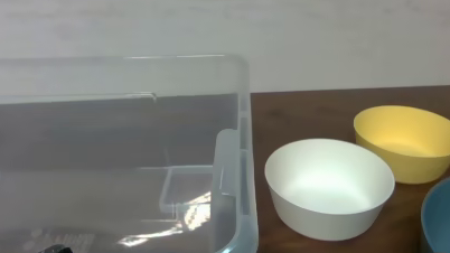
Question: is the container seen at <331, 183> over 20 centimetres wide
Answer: No

